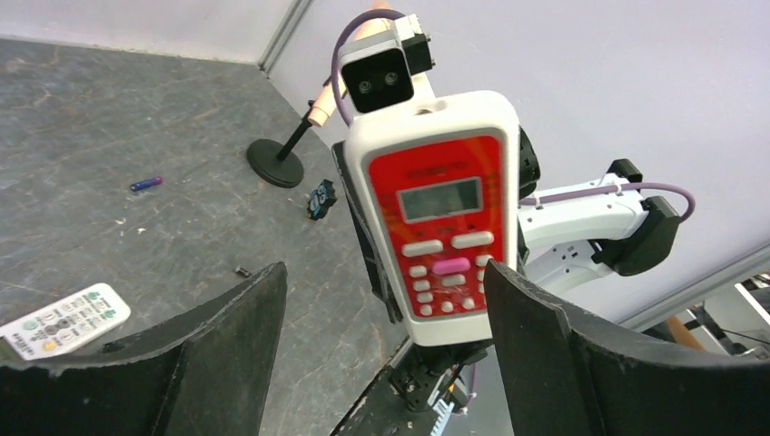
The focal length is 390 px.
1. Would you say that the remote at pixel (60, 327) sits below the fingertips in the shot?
Yes.
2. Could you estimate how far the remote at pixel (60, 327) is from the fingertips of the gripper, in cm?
About 37.9 cm.
